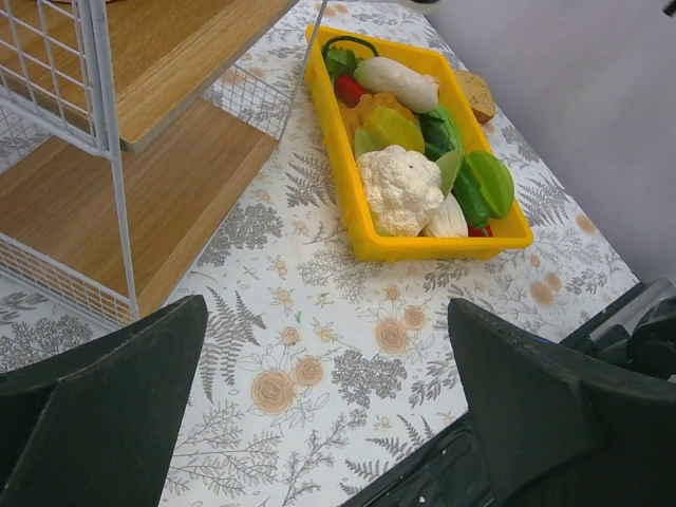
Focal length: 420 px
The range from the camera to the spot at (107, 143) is 167 millimetres.
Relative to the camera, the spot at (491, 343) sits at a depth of 110 millimetres.
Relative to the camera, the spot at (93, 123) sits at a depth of 163 millimetres.
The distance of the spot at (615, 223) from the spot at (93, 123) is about 821 millimetres.
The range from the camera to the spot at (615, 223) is 724 millimetres.
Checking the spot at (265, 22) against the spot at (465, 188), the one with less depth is the spot at (265, 22).
